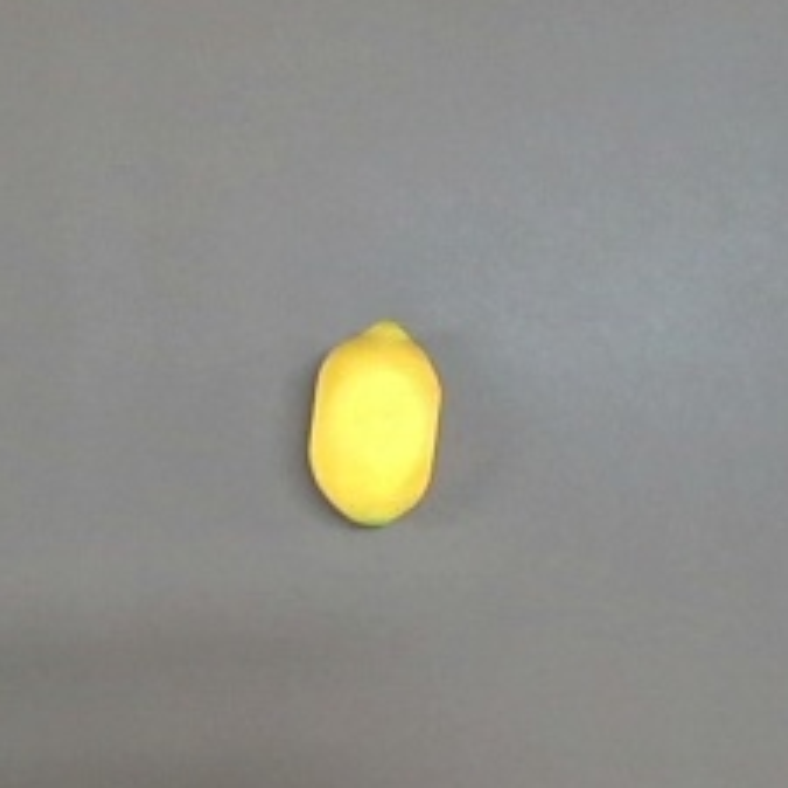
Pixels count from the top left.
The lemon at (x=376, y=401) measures 5.6 centimetres across.
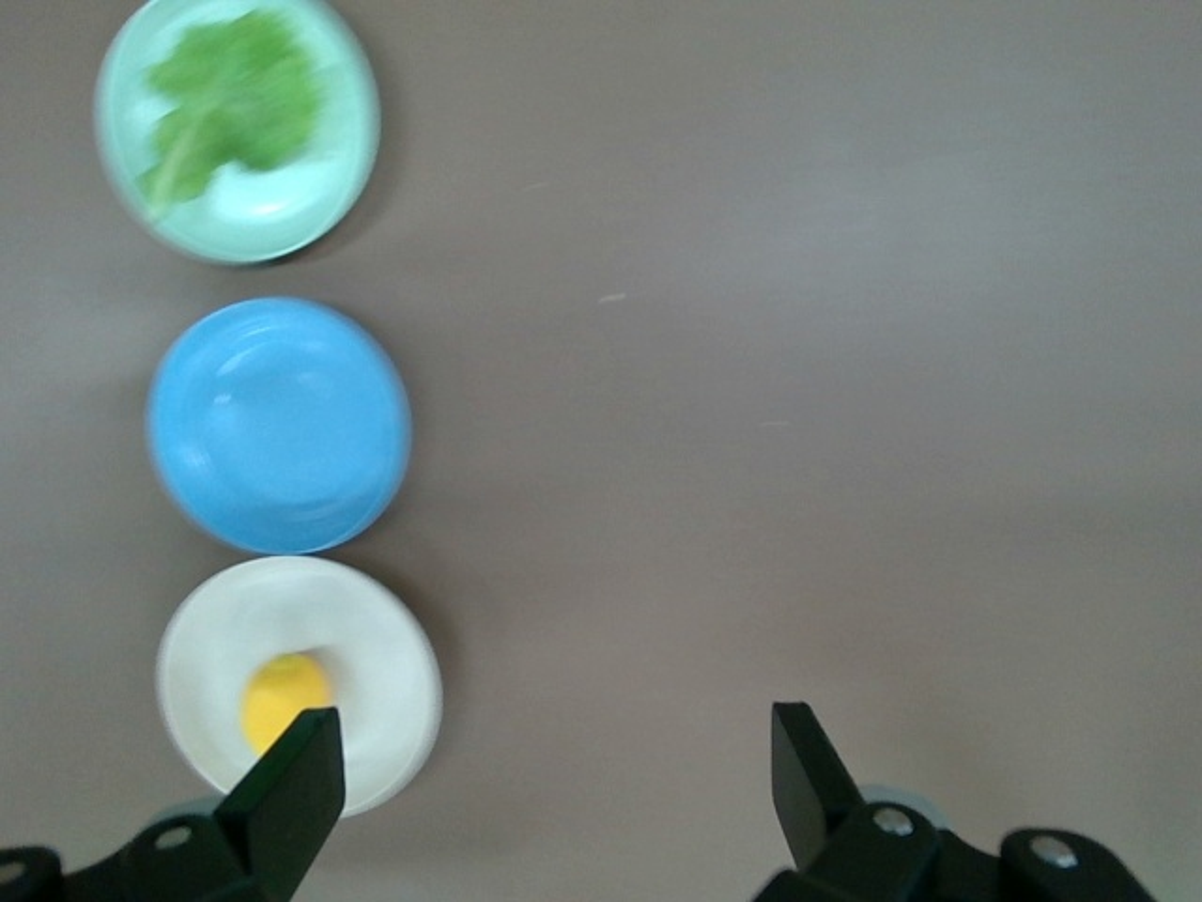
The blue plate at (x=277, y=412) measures 20.0 centimetres across.
